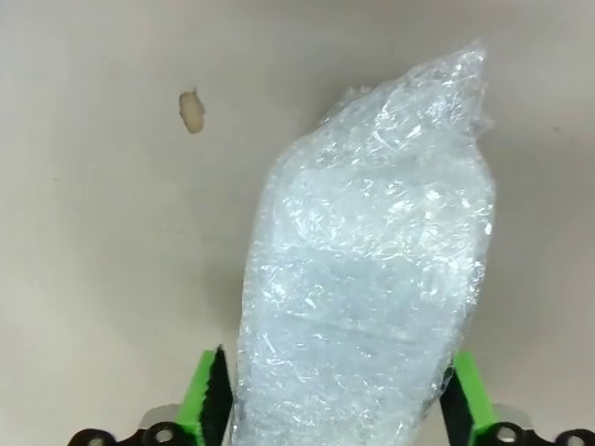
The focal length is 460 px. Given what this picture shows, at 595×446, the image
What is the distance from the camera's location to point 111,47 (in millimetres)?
163

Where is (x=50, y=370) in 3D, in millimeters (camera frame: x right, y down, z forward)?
(-141, 82, 227)

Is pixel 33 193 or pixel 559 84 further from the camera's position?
pixel 33 193

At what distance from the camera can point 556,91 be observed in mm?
147

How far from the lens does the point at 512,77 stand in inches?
5.83

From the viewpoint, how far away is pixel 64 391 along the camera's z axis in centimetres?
23.2

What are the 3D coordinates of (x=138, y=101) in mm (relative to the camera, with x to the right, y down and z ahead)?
(-62, -47, 169)

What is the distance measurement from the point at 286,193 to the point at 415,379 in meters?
0.052

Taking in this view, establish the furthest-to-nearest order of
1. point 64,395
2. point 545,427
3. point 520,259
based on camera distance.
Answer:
point 64,395 → point 545,427 → point 520,259

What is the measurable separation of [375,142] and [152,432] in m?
0.080

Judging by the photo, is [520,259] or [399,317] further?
[520,259]

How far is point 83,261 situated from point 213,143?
87 millimetres

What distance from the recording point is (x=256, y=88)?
0.532 ft

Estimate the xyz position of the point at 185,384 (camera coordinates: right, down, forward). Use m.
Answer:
(-0.056, 0.079, 0.215)

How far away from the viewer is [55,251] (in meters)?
0.198

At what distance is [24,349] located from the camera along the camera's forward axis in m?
0.225

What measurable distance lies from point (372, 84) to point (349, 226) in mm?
82

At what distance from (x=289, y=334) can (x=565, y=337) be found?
0.148m

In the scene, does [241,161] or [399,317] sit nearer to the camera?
[399,317]

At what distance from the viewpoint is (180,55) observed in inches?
6.35

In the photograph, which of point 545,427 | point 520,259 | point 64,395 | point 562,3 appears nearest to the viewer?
point 562,3

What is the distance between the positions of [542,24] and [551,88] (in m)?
0.024

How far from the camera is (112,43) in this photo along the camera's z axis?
16.2cm
